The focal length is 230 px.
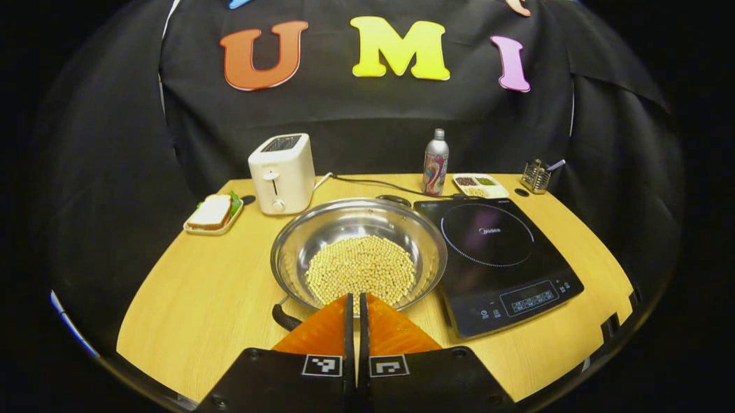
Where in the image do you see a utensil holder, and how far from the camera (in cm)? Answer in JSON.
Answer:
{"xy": [536, 176], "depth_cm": 54.8}

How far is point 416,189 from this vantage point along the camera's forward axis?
60.8 cm

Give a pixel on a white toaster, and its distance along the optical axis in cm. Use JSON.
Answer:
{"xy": [280, 172], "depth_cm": 44.4}

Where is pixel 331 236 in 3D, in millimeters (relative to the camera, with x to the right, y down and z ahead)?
(-68, 65, 418)

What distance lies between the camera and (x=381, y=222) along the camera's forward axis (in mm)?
429

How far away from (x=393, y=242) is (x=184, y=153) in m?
0.868

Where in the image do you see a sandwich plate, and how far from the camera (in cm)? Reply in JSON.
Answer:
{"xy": [212, 212], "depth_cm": 43.9}

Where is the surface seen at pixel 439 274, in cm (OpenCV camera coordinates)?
(9.3, 10.1, 26.6)

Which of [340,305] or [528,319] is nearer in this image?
[340,305]

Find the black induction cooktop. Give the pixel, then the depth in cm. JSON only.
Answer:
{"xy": [500, 258], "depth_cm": 30.7}

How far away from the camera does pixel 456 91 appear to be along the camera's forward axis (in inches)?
25.42

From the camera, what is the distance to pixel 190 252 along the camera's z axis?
36.8 cm

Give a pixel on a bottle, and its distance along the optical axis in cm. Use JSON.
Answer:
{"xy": [435, 154], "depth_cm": 50.9}

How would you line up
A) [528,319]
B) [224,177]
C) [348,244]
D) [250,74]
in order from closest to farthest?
[528,319] → [348,244] → [250,74] → [224,177]

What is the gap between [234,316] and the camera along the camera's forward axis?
261mm

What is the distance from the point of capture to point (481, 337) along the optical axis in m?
0.228

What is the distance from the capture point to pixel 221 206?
1.524ft

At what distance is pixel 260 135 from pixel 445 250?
706mm

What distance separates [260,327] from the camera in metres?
0.253

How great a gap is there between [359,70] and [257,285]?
2.404 feet

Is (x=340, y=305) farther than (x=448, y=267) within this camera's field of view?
No

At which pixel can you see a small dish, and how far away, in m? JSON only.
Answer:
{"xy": [479, 184], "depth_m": 0.590}

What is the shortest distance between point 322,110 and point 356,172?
0.280m
